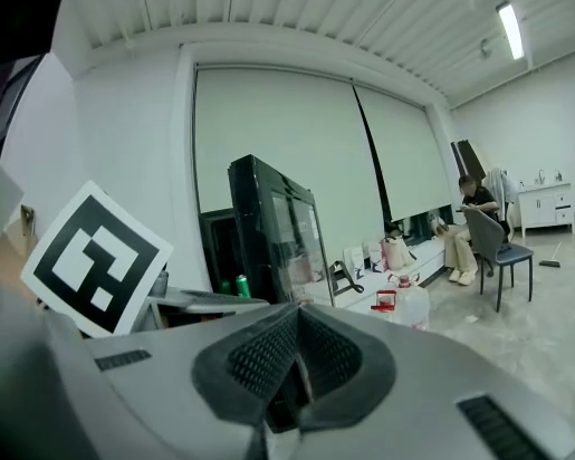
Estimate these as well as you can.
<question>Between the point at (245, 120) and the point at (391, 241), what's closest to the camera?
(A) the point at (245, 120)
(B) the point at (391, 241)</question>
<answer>A</answer>
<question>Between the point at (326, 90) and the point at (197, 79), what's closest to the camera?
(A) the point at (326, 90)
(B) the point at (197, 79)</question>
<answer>B</answer>
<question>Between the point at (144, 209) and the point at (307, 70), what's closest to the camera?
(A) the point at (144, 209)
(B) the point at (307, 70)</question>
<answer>A</answer>
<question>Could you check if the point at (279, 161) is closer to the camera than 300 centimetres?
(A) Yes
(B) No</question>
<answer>A</answer>
